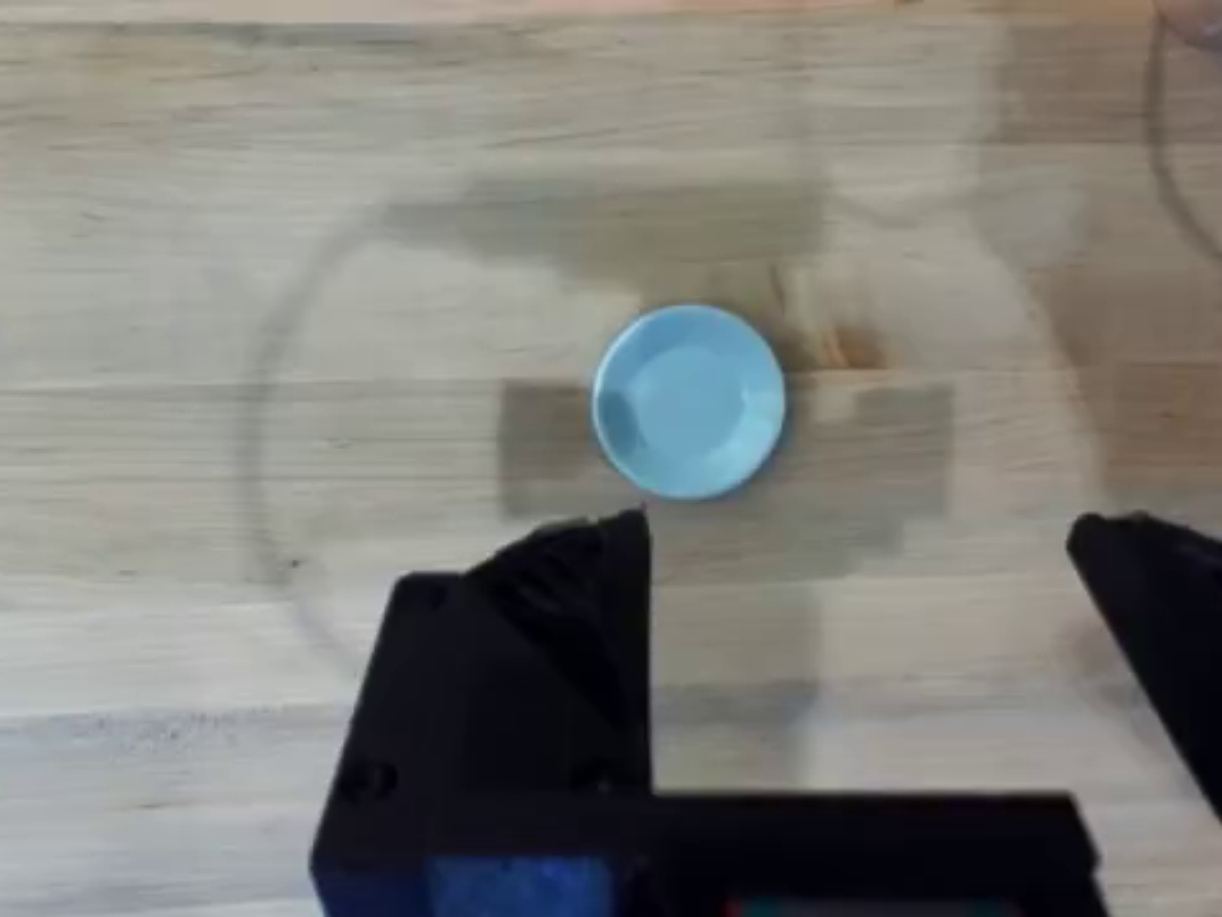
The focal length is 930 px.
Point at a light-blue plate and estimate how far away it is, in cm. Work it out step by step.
Location: (691, 403)
Edges: (589, 403), (787, 403)
Apparent span = 787 − 589 = 198 px
True span ≈ 8.2 cm
Distance from the camera = focal length × true span / apparent span = 930 × 8.2 / 198 = 38.5 cm
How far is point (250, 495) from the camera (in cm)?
38.6
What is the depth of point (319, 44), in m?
0.359
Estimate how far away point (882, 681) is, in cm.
41.9
